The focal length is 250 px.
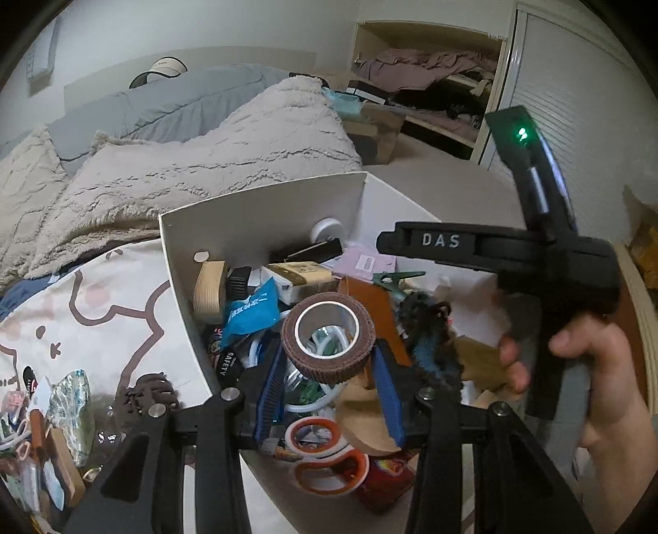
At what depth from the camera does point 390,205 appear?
30.0 cm

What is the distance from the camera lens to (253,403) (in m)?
0.075

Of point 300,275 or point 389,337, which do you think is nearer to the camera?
point 389,337

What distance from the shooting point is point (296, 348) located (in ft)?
0.355

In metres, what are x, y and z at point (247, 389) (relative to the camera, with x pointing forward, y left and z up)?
(0.083, 0.029, -0.039)

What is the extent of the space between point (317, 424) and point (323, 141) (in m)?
0.371

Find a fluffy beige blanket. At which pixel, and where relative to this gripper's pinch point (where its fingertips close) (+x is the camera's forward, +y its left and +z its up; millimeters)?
(214, 160), offset (207, 177, 226)

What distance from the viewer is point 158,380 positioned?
0.575 feet

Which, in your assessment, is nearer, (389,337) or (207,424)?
(207,424)

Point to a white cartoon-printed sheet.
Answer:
(103,312)

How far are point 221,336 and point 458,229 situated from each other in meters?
0.193

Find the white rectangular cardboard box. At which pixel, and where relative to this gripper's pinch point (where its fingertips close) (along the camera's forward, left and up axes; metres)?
[263, 210], offset (0.137, 0.070, 0.114)

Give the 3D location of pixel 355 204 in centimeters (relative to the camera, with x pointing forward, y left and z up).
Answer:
(34.1, -4.0, 10.8)

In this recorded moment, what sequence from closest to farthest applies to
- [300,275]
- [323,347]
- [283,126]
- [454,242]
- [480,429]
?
1. [480,429]
2. [454,242]
3. [323,347]
4. [300,275]
5. [283,126]

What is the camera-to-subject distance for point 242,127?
403 mm

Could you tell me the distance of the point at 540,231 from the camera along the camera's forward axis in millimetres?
82

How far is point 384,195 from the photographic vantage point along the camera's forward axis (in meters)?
0.302

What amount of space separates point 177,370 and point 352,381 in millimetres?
171

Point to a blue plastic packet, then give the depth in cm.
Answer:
(251, 312), 20.0 cm

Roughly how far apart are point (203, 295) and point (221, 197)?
9.9 centimetres

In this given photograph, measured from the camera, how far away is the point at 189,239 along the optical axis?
0.760 ft
